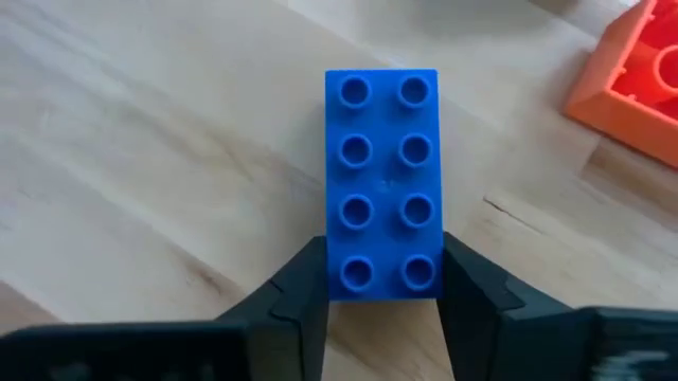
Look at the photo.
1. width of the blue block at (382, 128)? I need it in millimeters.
About 30 millimeters.
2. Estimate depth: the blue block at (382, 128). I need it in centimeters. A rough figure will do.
I'd say 9 centimeters.
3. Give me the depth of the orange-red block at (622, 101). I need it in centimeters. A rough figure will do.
Maybe 10 centimeters.
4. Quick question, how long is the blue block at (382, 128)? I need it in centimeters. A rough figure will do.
My estimate is 6 centimeters.
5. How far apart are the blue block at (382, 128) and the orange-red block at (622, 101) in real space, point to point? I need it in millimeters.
Around 71 millimeters.
